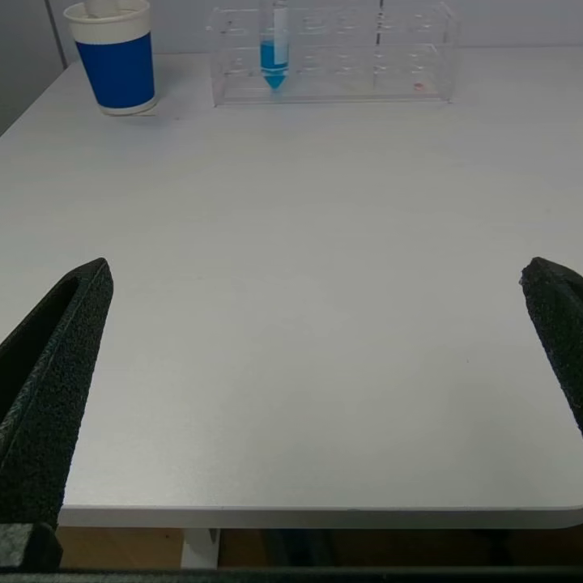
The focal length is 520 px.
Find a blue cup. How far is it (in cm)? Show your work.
Pixel: (113, 58)
Opposite edges: (80, 59), (152, 55)
Span in the image = sqrt((152 - 80)**2 + (59 - 55)**2) = 72 px
Actual span ~ 6.7 cm
Distance from the camera = focal length * actual span / span in the image = 520 * 6.7 / 72 = 48.4 cm
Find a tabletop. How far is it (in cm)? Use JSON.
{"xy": [290, 324], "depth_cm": 29.1}
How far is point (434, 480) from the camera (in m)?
0.22
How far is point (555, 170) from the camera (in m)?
0.41
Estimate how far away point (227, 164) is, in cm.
43.5
